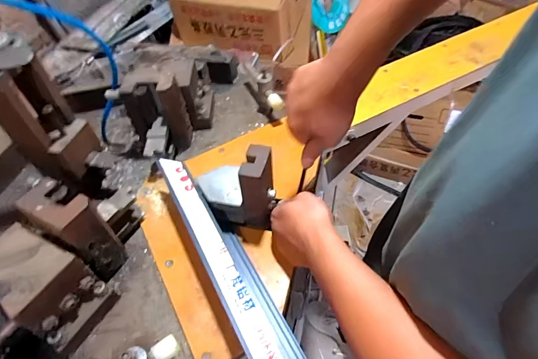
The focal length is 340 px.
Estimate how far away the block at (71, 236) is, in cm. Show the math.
Edge pixels: (27, 193), (125, 262)
Real span ≈ 15.6 cm
Span in pixels = sqrt((125 - 27)^2 + (262 - 193)^2) = 120 px
Depth = focal length * real span / span in pixels = 340 * 15.6 / 120 = 44.2 cm
